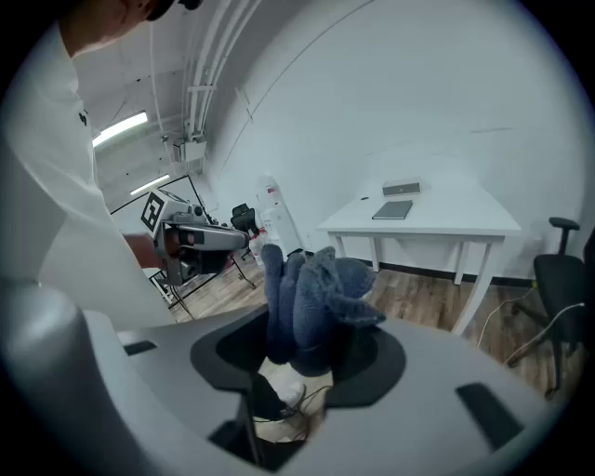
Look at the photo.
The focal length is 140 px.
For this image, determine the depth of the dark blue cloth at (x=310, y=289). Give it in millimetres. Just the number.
81
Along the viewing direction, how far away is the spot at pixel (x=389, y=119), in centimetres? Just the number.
66.3
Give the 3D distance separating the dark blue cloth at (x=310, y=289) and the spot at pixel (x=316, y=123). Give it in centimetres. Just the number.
138.8
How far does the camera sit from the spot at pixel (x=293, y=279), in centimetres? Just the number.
9.4
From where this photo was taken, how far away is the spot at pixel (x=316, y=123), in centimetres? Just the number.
102.6
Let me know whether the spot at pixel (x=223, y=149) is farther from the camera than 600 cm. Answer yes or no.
no
